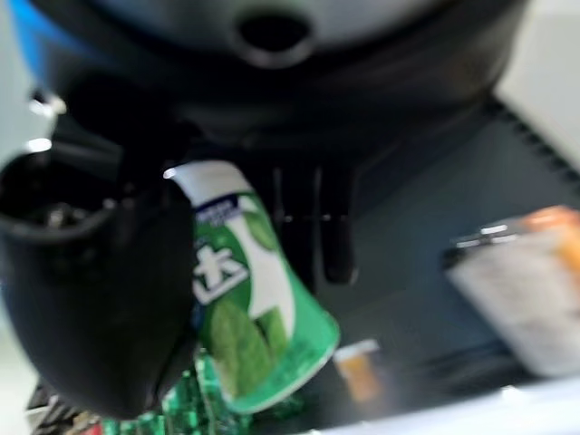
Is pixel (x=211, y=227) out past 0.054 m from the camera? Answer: yes
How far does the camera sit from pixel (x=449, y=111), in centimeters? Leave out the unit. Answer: 8.2
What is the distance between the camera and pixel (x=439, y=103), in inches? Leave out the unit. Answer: 2.5
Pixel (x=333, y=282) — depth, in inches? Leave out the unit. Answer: 4.1
